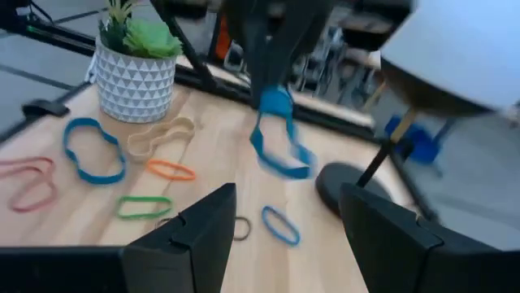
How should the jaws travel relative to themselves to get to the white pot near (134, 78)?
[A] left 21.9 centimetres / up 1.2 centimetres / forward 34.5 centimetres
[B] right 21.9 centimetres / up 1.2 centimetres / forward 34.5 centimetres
[A] left 21.9 centimetres / up 1.2 centimetres / forward 34.5 centimetres

